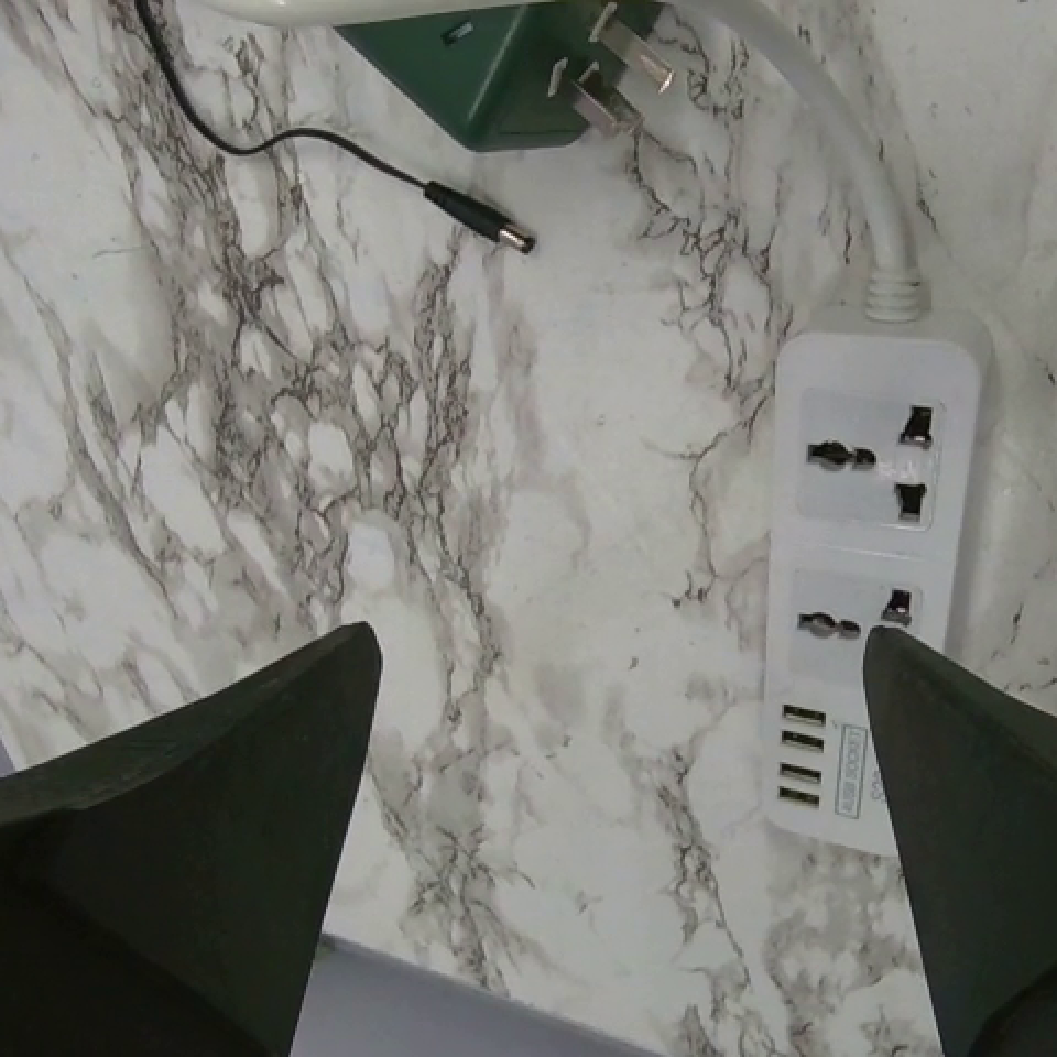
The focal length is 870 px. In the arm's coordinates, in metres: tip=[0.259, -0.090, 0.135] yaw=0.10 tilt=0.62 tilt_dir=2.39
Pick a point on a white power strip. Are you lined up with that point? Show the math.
White power strip: at (875, 401)
Where the gripper would land, going straight down: (782, 480)
Gap right in the image ≈ 0.021 m
Gap up in the image ≈ 0.023 m
Image right, in the arm's axes = (cos(yaw), sin(yaw)) = (cos(0.10), sin(0.10)) = (0.995, 0.100)
Image up, in the arm's axes = (-sin(yaw), cos(yaw)) = (-0.100, 0.995)
Move = gap right × image right + gap up × image up = 0.021 × (0.995, 0.100) + 0.023 × (-0.100, 0.995) = (0.019, 0.025) m
New position = tip + move = (0.259, -0.090) + (0.019, 0.025) = (0.278, -0.065) m
Length of the move = √(0.019² + 0.025²) = 0.031 m
Lined up (within 0.02 m)? 0.031 ≥ 0.02, so no
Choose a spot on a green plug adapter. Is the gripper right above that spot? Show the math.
Green plug adapter: at (511, 78)
Where the gripper would land, going straight down: (782, 480)
Gap right in the image ≈ -0.058 m
Gap up in the image ≈ 0.093 m
Image right, in the arm's axes = (cos(yaw), sin(yaw)) = (cos(0.10), sin(0.10)) = (0.995, 0.100)
Image up, in the arm's axes = (-sin(yaw), cos(yaw)) = (-0.100, 0.995)
Move = gap right × image right + gap up × image up = -0.058 × (0.995, 0.100) + 0.093 × (-0.100, 0.995) = (-0.067, 0.087) m
New position = tip + move = (0.259, -0.090) + (-0.067, 0.087) = (0.192, -0.003) m
Length of the move = √((-0.067)² + 0.087²) = 0.110 m
Lined up (within 0.02 m)? 0.110 ≥ 0.02, so no
